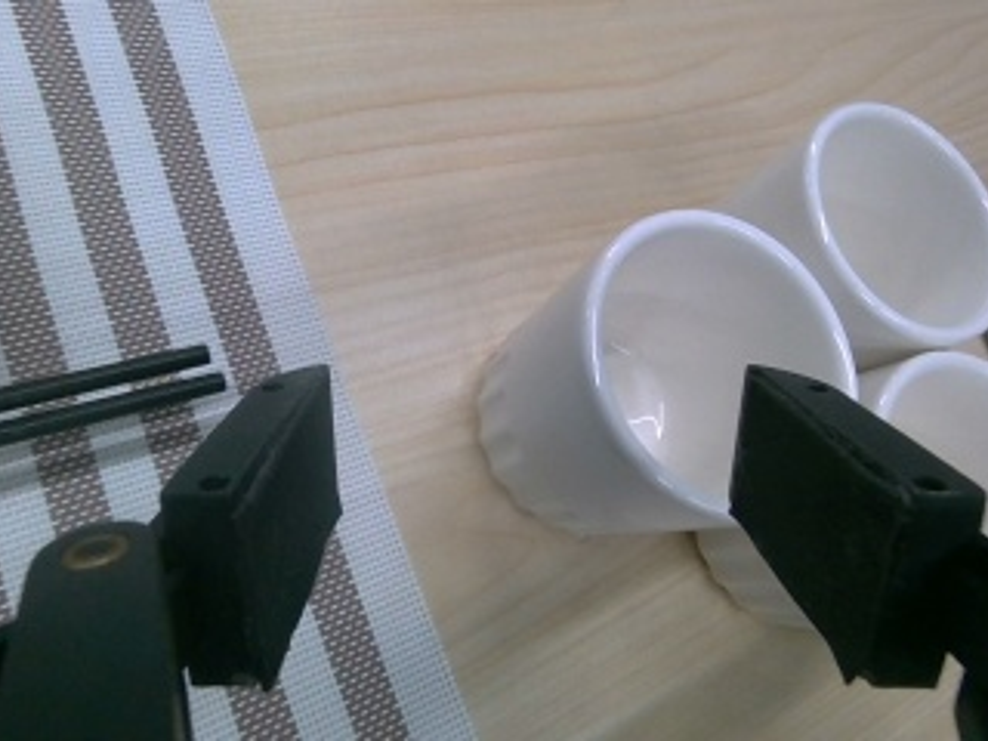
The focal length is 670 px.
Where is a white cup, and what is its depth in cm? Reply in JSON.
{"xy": [634, 331], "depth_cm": 18.5}
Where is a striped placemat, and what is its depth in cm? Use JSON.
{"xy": [106, 239], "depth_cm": 16.4}
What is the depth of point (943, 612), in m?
0.068
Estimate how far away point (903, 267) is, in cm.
18.5
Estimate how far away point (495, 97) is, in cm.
21.5
